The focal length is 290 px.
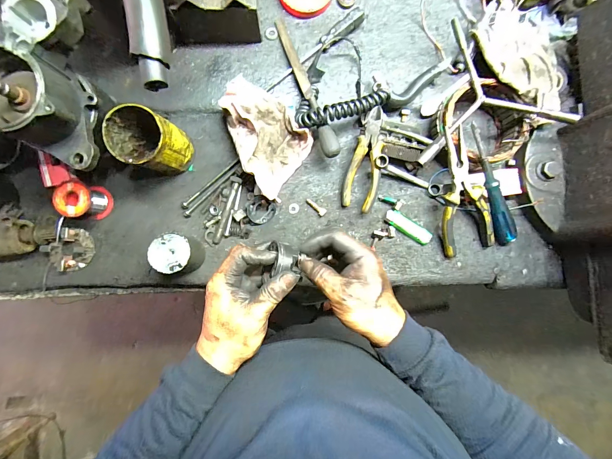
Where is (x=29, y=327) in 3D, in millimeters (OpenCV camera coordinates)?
(-1101, 391, 1163)

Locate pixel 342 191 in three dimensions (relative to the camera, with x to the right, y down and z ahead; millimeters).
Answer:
(60, -63, 474)

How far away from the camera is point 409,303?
4.363ft

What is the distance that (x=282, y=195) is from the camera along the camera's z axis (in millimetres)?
481

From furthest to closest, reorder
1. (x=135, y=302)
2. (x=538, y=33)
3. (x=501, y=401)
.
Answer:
(x=135, y=302) > (x=538, y=33) > (x=501, y=401)

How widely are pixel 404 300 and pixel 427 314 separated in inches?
4.42

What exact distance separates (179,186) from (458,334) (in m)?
1.350

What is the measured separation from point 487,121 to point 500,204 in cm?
14.7

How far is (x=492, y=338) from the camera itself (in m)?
1.298

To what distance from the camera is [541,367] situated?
48.99 inches

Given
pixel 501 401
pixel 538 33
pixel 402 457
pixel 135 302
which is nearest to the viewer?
pixel 402 457

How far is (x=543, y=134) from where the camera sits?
0.442 meters

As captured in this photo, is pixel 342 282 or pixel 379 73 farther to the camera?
pixel 379 73

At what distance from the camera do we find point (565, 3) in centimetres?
43.5

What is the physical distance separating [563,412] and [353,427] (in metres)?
1.594

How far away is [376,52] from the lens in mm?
477

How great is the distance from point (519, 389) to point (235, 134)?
5.217 feet

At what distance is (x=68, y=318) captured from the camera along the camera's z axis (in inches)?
46.42

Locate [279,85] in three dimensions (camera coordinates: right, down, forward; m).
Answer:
(-0.044, -0.236, 0.475)

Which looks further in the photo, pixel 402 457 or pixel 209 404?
pixel 209 404

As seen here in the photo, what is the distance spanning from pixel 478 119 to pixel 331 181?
263 mm

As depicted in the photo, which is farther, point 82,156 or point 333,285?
point 82,156

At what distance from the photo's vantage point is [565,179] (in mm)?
432
